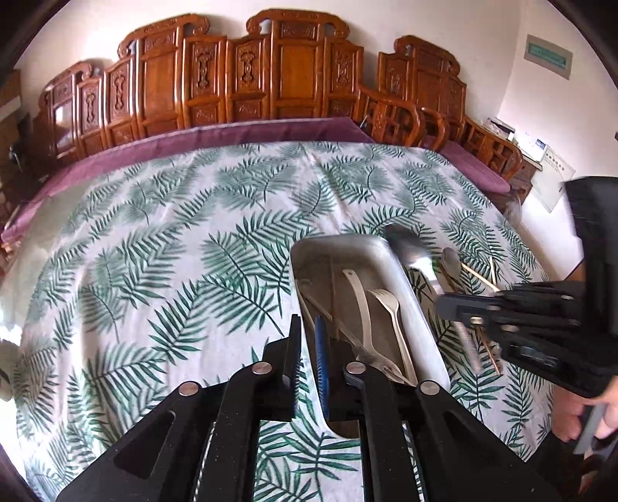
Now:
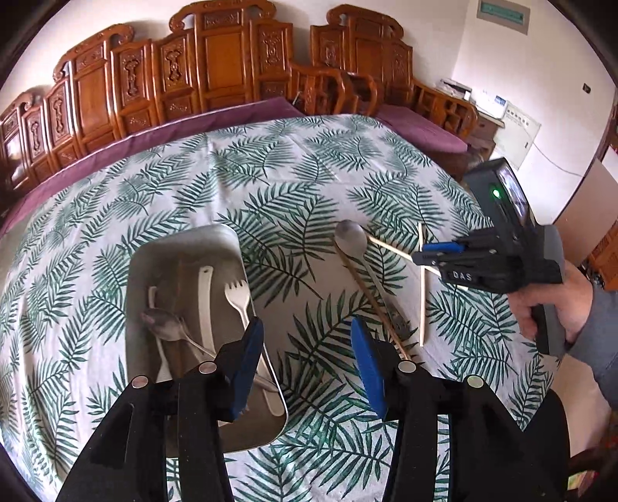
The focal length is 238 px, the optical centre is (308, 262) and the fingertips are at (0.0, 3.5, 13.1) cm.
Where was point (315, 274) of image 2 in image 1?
[430, 288]
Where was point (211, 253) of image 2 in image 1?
[354, 259]
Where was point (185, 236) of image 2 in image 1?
[340, 240]
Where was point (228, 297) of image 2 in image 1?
[381, 300]
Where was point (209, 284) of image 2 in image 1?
[361, 286]
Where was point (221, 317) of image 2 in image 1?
[371, 316]
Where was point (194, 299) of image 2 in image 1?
[347, 299]
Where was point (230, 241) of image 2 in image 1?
[379, 251]
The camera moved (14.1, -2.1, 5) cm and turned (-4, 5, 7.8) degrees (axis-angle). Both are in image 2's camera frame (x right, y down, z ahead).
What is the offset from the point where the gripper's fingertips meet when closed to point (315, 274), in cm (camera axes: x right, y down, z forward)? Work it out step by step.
Match in image 1: (430, 288)
Lens distortion: too large to triangulate
Depth ≈ 27.2 cm
Right of the camera = (x − centre x) × depth ÷ focal length = (315 − 308) × 27.2 ÷ 238 = 0.8 cm
Down from the camera = (y − centre y) × depth ÷ focal length = (274 − 262) × 27.2 ÷ 238 = 1.4 cm
Offset = (right, down, depth) − fingertips = (0.8, 1.4, 27.2) − (0.0, 3.5, 13.1) = (0.8, -2.1, 14.1) cm
Between the fingers? no
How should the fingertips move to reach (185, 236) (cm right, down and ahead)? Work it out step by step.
Match in image 1: (340, 240)
Lens distortion: too large to triangulate
Depth ≈ 22.9 cm
Right of the camera ≈ -13.2 cm
Down from the camera ≈ -2.8 cm
Offset = (right, down, depth) − fingertips = (-13.2, -2.8, 22.9) − (0.0, 3.5, 13.1) = (-13.2, -6.3, 9.8) cm
Between the fingers? no
